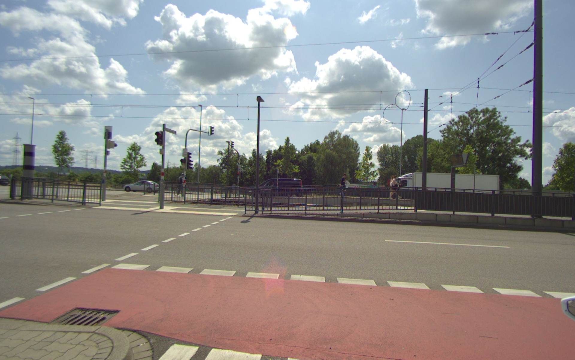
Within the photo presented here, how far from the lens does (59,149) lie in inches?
1726

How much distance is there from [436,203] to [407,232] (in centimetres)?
344

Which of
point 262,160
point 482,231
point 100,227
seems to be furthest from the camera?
point 262,160

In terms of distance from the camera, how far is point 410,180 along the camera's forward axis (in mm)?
34190

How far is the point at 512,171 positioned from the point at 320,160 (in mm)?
34596

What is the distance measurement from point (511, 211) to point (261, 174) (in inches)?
2338

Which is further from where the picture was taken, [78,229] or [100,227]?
[100,227]

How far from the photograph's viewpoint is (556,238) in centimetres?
860

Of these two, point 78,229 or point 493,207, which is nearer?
point 78,229

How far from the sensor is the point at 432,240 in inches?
299

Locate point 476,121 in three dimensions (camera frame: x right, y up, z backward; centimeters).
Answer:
(3163, 989, -4998)

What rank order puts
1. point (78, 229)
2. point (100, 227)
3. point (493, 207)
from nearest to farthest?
point (78, 229) → point (100, 227) → point (493, 207)

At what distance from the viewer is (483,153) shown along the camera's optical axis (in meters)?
51.0

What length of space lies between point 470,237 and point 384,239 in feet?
9.10

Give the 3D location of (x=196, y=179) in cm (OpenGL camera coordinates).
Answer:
(-1355, 32, -4297)

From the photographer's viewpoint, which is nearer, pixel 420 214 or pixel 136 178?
pixel 420 214

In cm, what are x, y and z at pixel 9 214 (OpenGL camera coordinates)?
(-888, -97, -936)

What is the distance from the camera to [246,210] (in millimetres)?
12665

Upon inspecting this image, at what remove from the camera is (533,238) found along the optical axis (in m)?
8.53

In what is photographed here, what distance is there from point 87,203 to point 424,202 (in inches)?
557

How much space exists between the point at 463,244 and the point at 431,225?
3.11 meters

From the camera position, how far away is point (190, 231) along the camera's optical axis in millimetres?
7718

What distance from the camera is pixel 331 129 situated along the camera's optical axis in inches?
2734
